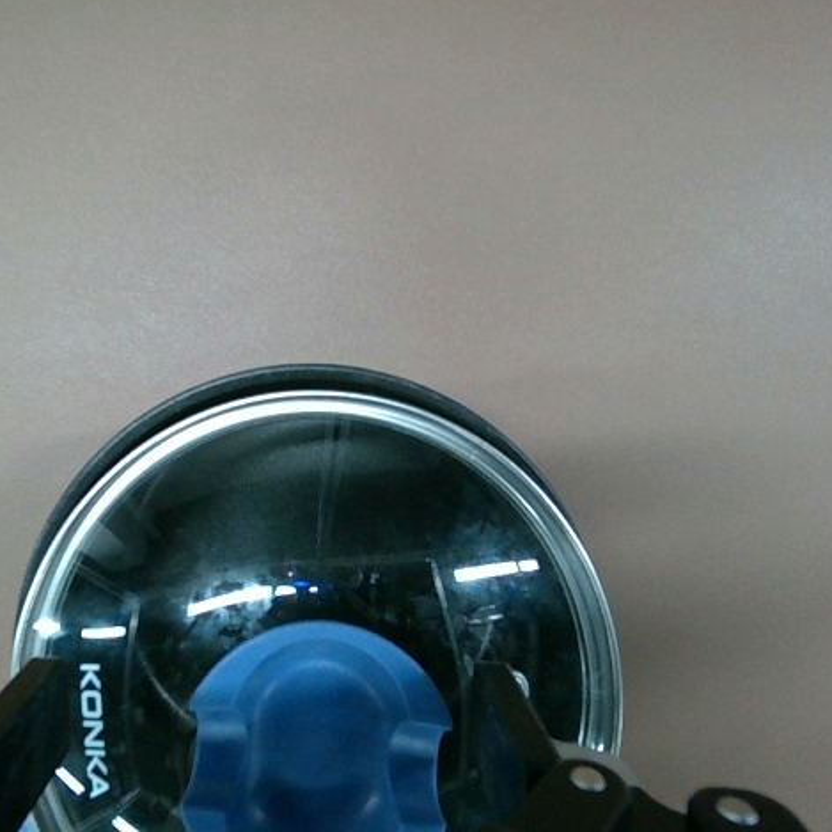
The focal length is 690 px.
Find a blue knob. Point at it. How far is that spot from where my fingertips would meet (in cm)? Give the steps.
Where the fingertips would meet: pixel (272, 673), depth: about 16.4 cm
Blue knob: pixel (321, 735), depth: about 14.4 cm
Forward = object depth - fingertip depth = 14.4 - 16.4 = -2.0 cm
Right of the fingertips: about 1.2 cm
Down from the fingertips: about 0.5 cm
Total distance = sqrt(forward^2 + right^2 + down^2) = sqrt((-2.0)^2 + 1.2^2 + 0.5^2) = 2.4 cm
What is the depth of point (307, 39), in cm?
27.6
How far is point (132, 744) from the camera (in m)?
0.184
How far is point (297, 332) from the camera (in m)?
0.280
